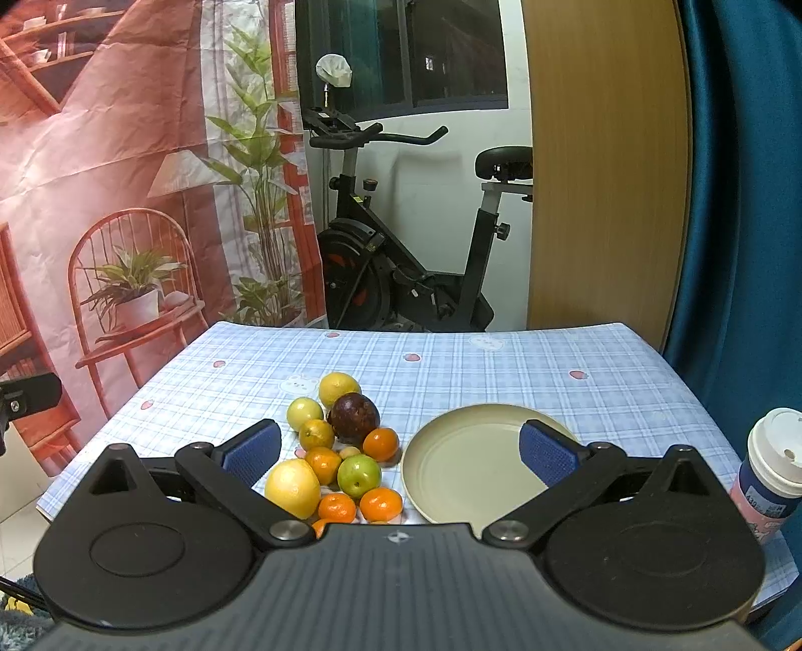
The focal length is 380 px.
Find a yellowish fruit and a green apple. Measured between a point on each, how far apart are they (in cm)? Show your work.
Yellowish fruit: at (335, 385), depth ≈ 47.1 cm
Green apple: at (360, 473), depth ≈ 35.1 cm
Gap across the image ≈ 8.3 cm
Depth gap = 47.1 − 35.1 = 12.0 cm
Total distance = √(gap across the image² + depth gap²) = √(8.3² + 12.0²) = 14.6 cm
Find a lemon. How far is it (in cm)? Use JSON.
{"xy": [302, 410], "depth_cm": 44.4}
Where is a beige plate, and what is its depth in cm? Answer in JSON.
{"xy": [463, 471], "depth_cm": 38.4}
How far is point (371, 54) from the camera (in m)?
1.491
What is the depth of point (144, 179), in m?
0.800
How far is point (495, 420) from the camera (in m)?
0.441
